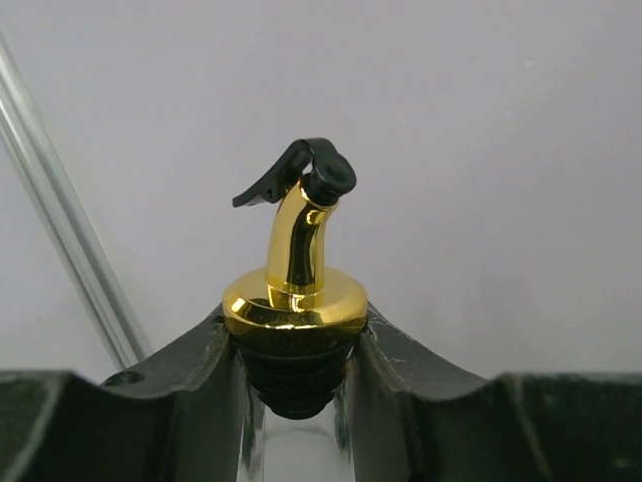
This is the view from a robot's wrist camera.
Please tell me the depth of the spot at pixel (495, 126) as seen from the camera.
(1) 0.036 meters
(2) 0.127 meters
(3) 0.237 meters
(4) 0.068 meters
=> 3
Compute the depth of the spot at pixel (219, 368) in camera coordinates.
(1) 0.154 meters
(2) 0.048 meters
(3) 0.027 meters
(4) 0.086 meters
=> 4
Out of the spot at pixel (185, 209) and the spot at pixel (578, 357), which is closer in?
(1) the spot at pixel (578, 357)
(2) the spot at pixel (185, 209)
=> 1
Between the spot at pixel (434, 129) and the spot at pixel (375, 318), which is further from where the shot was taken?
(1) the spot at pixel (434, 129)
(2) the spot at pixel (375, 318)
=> 1
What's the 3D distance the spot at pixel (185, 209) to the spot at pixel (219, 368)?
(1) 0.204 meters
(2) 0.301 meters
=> 2
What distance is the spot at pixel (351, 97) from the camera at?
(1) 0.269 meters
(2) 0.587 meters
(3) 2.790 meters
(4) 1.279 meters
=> 1
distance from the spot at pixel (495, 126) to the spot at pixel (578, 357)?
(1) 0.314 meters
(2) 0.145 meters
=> 2
